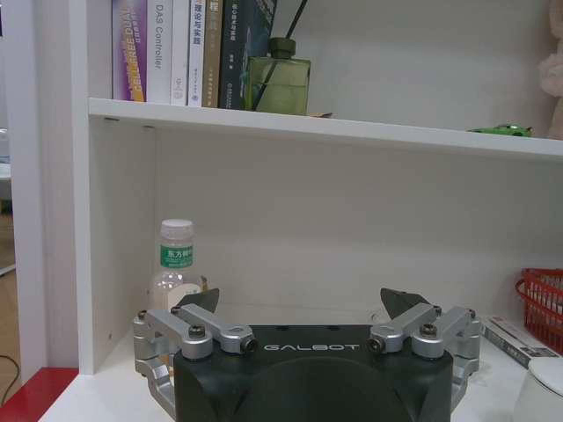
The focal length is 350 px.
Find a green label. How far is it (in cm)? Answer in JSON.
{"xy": [172, 257], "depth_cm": 43.7}
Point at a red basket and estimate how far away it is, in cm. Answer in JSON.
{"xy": [540, 286], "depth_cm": 61.8}
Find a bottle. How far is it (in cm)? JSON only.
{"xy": [276, 78], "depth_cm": 49.8}
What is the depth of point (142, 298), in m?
0.622
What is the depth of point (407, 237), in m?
0.677
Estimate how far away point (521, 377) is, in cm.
52.0
